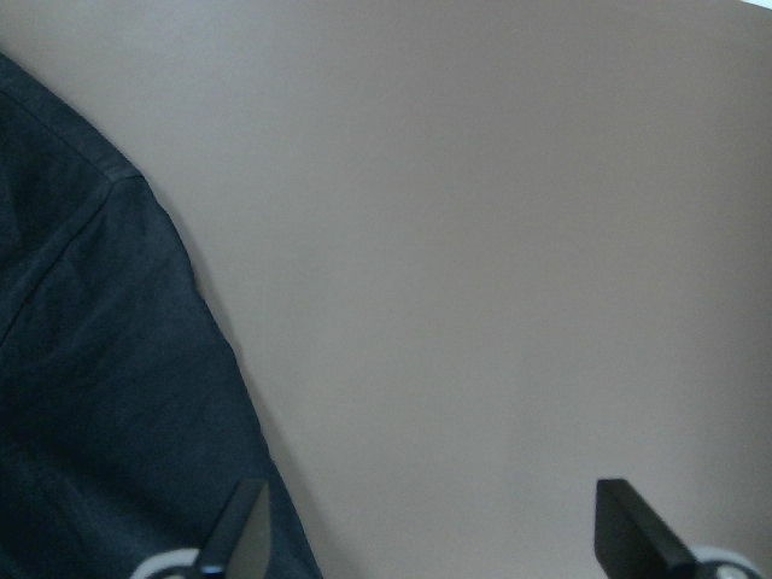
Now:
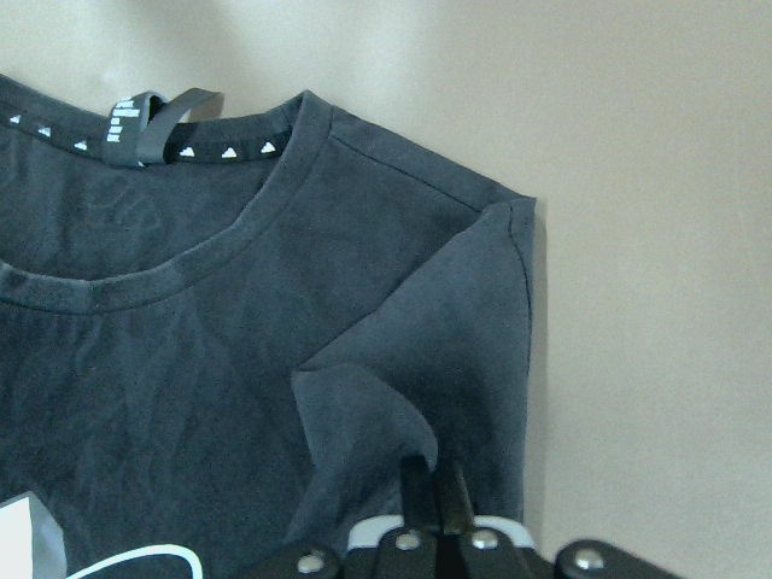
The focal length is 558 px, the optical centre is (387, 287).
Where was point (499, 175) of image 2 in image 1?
[102, 120]
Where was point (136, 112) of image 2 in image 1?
out of view
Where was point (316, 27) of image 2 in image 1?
out of view
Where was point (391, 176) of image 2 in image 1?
[3, 103]
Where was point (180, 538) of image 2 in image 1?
out of view
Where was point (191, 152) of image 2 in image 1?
out of view
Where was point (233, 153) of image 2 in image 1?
out of view
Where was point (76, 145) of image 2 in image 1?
out of view
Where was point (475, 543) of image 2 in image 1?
on the gripper
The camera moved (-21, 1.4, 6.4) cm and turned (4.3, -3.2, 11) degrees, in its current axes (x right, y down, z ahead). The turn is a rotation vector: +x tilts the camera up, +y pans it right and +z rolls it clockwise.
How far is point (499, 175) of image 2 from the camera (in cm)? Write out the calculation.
In image 1: (102, 120)
Lens distortion: small
Without the rotation = (102, 120) rotated by (-4.3, 3.2, -11) degrees = (123, 220)
Parallax in x = 123 - 499 = -376 px
Pixels from centre = 123 - 387 = -264 px
Depth = (focal length × move right - pixels from centre × move ahead) / parallax = (558 × (-21) - (-264) × 6.4) / (-376) = (-11718 - (-1689.6)) / (-376) = -10028.4 / (-376) = 26.7 cm
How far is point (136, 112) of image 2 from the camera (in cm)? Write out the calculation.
In image 1: out of view, so can't triangulate
Depth ≈ 27.2 cm
